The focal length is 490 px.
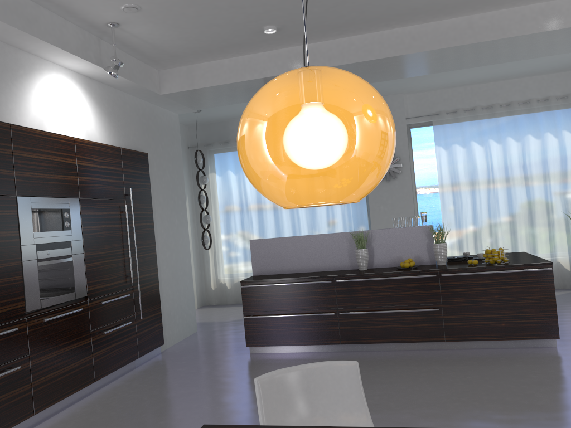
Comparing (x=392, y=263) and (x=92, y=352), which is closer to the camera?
(x=92, y=352)

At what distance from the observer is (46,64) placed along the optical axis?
4628 millimetres

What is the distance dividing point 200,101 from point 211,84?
28.3 inches

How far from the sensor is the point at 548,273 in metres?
4.92

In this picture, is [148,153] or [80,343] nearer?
[80,343]

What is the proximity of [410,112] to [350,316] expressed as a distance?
457 cm

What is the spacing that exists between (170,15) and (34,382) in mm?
3425

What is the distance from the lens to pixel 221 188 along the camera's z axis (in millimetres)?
9363

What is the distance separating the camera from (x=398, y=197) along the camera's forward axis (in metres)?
8.52

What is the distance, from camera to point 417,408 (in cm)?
374

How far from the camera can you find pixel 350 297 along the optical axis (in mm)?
5397

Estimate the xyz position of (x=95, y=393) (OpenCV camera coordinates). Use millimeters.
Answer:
(-1840, 1737, 4791)

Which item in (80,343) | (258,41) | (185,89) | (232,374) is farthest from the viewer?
(185,89)

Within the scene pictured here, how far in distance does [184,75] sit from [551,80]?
19.5 feet

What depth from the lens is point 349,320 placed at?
5.40 m

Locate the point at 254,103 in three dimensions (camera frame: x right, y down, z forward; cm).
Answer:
(-6, -23, 103)

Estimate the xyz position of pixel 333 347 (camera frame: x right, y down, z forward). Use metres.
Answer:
(0.54, 1.49, 5.51)

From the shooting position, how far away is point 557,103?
26.1 feet

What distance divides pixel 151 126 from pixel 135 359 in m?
2.93

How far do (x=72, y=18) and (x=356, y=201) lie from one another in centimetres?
435

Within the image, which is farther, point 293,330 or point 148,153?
point 148,153

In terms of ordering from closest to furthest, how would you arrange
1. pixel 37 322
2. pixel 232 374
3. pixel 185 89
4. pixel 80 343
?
pixel 37 322, pixel 80 343, pixel 232 374, pixel 185 89

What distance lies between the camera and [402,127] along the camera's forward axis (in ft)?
27.9
